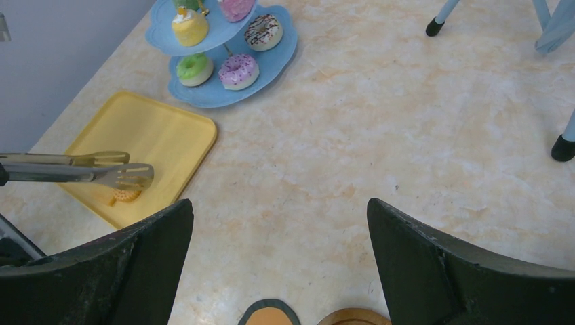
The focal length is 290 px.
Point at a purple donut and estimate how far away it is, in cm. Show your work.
Pixel: (238, 72)
Opposite edges: (220, 77), (257, 65)
Apparent size = sqrt((257 - 220)**2 + (77 - 65)**2) = 39 px
Physical size ~ 6.6 cm
Distance from the camera = focal length * physical size / apparent size = 290 * 6.6 / 39 = 49.1 cm
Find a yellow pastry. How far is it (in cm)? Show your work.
Pixel: (190, 27)
Opposite edges: (172, 21), (206, 35)
Apparent size = sqrt((206 - 172)**2 + (35 - 21)**2) = 37 px
Physical size ~ 5.2 cm
Distance from the camera = focal length * physical size / apparent size = 290 * 5.2 / 37 = 40.8 cm
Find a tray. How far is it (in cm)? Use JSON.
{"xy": [166, 135], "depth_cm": 51.4}
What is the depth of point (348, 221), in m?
0.352
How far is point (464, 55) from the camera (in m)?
0.410
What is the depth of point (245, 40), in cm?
55.6
